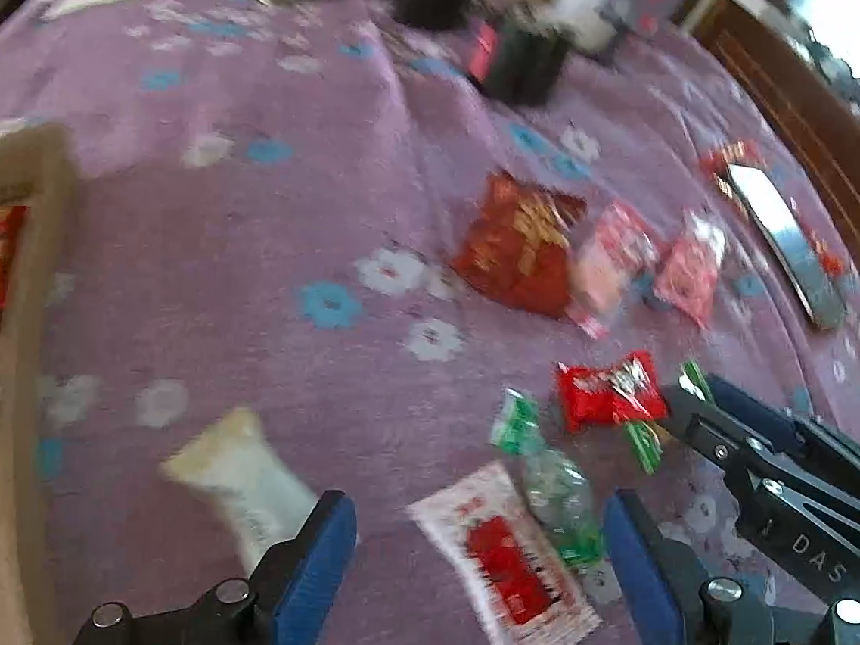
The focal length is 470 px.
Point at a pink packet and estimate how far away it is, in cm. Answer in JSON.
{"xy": [622, 246], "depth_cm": 22.7}
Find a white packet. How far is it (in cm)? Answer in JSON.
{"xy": [487, 495], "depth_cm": 16.7}
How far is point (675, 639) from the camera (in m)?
0.067
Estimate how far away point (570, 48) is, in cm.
24.4
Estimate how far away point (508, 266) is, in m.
0.202
